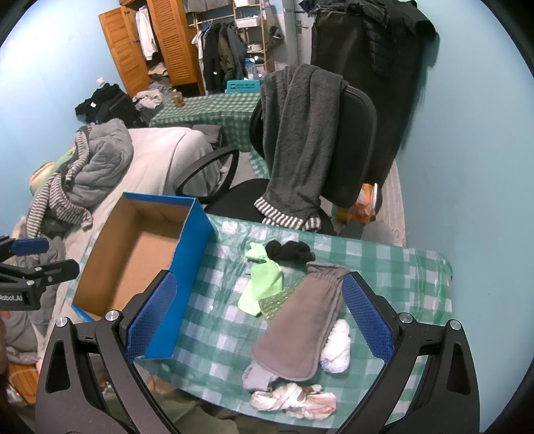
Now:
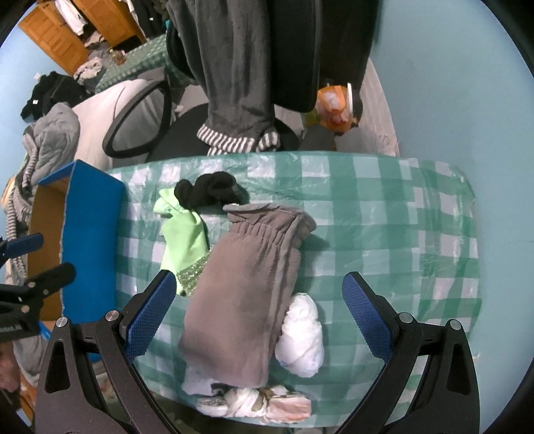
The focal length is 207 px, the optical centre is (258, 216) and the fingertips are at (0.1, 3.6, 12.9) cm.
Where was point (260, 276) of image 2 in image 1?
[325, 303]
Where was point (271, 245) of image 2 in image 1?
[332, 287]
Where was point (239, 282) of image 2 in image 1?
[315, 305]
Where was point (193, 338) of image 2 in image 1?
[272, 342]
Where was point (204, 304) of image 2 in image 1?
[288, 318]
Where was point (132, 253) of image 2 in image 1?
[214, 281]
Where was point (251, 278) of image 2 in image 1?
[321, 304]
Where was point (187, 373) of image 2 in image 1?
[250, 372]
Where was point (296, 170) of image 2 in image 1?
[342, 249]
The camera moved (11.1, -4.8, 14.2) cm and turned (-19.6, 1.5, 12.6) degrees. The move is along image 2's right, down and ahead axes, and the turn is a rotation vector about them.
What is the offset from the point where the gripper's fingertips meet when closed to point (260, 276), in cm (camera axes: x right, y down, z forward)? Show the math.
Match in image 1: (325, 303)
Lens distortion: too large to triangulate
Depth by eye ≈ 17.5 cm
Right of the camera = (x - centre x) × depth / focal length = (260 - 258) × 17.5 / 207 = 0.2 cm
Down from the camera = (y - centre y) × depth / focal length = (276 - 216) × 17.5 / 207 = 5.1 cm
From the fingertips = (right, down, depth) - fingertips = (0.2, 5.1, 17.5) - (0.1, 3.6, 12.9) = (0.1, 1.5, 4.6) cm
Between the fingers? no
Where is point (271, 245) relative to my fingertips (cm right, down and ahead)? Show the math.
Match in image 1: (332, 287)
Lens distortion: too large to triangulate
Depth by eye ≈ 18.2 cm
Right of the camera = (x - centre x) × depth / focal length = (271 - 258) × 18.2 / 207 = 1.1 cm
Down from the camera = (y - centre y) × depth / focal length = (245 - 216) × 18.2 / 207 = 2.5 cm
From the fingertips = (right, down, depth) - fingertips = (1.1, 2.5, 18.2) - (0.1, 3.6, 12.9) = (1.0, -1.1, 5.3) cm
Between the fingers? no
